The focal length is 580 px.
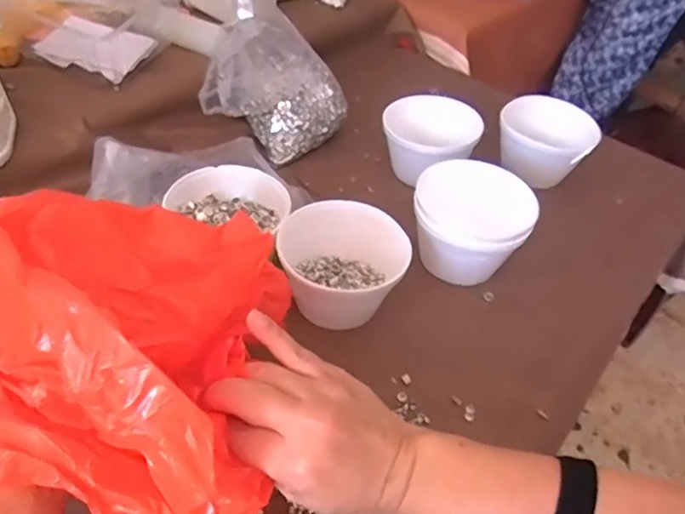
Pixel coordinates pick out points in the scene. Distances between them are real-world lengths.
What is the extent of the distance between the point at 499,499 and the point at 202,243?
0.844 ft

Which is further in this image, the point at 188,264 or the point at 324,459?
the point at 188,264

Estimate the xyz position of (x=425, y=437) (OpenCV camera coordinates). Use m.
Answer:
(0.055, 0.121, 0.387)

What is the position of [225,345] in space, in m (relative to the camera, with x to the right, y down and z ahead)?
(-0.079, 0.060, 0.391)

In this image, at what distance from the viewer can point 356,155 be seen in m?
0.792

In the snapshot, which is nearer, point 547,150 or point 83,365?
point 83,365

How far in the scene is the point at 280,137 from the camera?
2.506 ft

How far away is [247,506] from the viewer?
336 millimetres

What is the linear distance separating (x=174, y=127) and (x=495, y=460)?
1.890 feet

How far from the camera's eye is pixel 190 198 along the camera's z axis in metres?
0.610

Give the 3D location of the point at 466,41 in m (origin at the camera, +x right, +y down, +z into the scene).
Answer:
(0.219, -0.381, 1.020)

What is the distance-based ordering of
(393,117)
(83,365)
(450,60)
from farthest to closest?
(450,60) → (393,117) → (83,365)

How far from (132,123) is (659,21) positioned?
119.4 cm

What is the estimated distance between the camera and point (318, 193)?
2.400ft

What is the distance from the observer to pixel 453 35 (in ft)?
3.396

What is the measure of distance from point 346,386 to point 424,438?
6.4 centimetres

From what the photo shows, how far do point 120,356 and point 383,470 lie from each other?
7.04 inches

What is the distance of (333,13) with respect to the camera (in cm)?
99.9

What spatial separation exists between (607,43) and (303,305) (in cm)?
116.8

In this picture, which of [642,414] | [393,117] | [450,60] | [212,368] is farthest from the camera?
[642,414]

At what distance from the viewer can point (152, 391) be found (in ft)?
0.993

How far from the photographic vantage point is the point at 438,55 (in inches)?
40.37

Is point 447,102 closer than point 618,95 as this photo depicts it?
Yes
